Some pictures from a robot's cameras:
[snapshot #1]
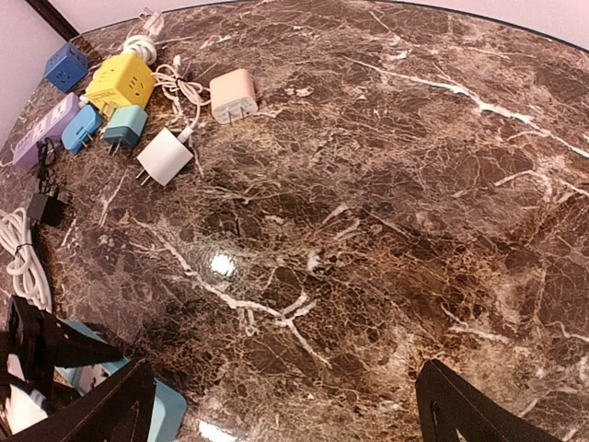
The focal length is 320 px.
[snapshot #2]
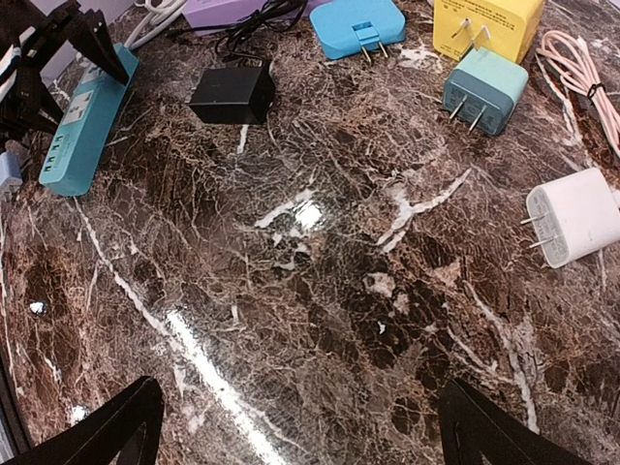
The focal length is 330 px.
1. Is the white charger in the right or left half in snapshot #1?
left
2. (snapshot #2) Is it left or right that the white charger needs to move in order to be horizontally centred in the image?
left
